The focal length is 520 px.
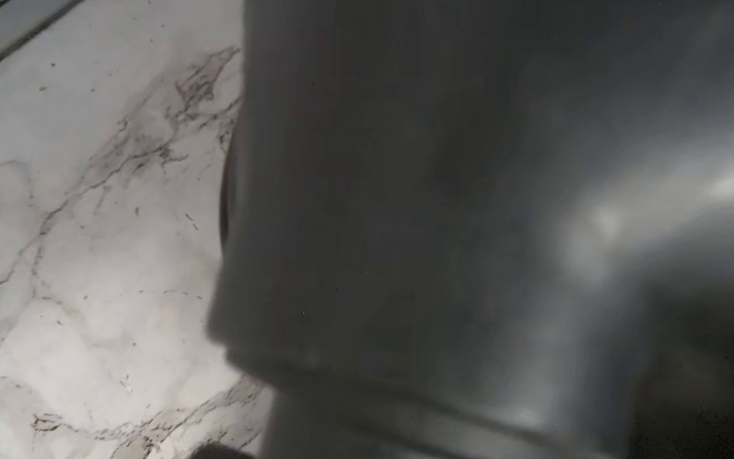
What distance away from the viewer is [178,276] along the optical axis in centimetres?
24.9

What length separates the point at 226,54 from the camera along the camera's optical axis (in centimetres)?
28.2

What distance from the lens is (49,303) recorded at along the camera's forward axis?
0.762ft

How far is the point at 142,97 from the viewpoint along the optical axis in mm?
266

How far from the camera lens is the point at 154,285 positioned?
245 mm

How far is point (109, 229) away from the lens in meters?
0.247

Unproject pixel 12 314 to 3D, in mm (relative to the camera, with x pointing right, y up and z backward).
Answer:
(-172, -39, -228)

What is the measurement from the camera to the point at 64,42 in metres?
0.264

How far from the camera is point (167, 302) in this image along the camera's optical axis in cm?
24.5

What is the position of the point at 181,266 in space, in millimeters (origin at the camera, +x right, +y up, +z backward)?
(-94, -18, -250)

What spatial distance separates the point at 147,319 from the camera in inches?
9.47

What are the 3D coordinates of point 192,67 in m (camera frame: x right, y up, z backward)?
(-0.095, 0.080, -0.276)
